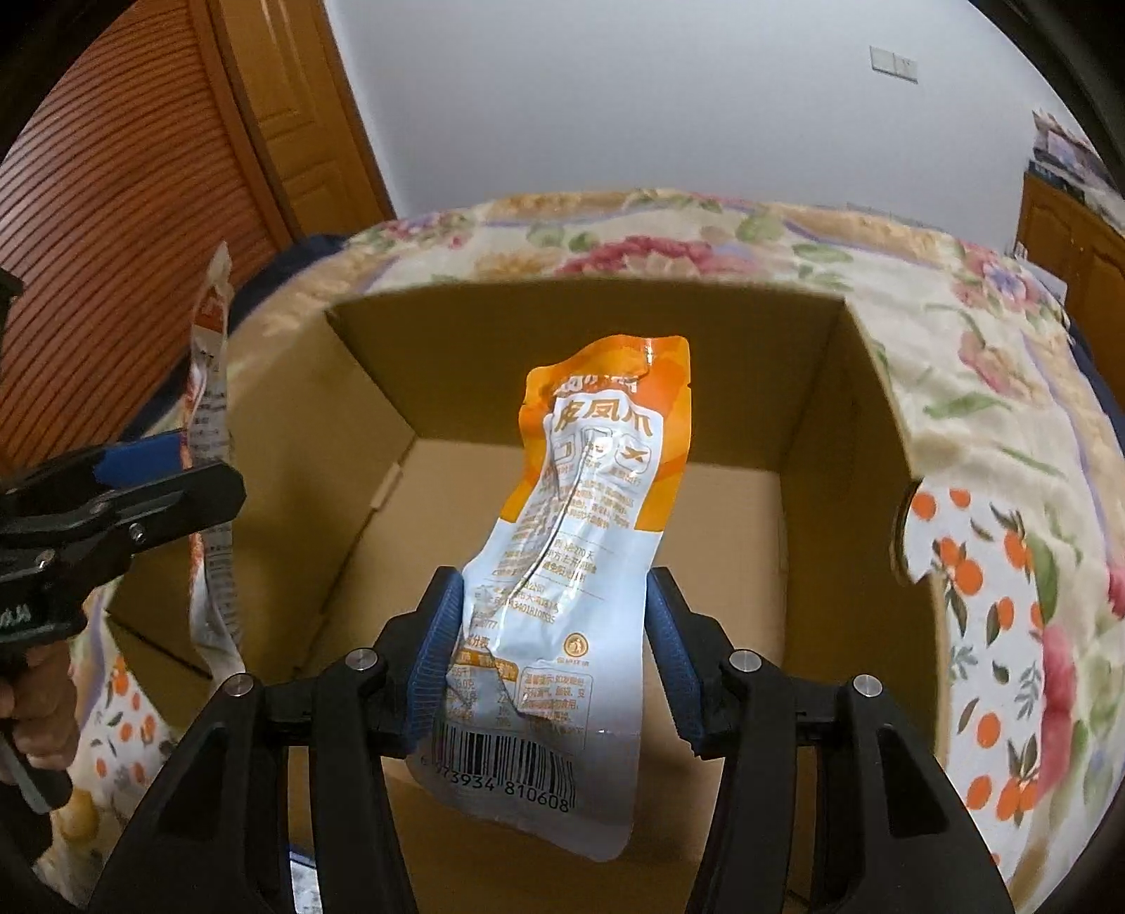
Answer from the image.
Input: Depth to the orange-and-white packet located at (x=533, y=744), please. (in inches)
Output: 3.4 inches
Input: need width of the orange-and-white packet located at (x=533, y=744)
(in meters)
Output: 0.051 meters
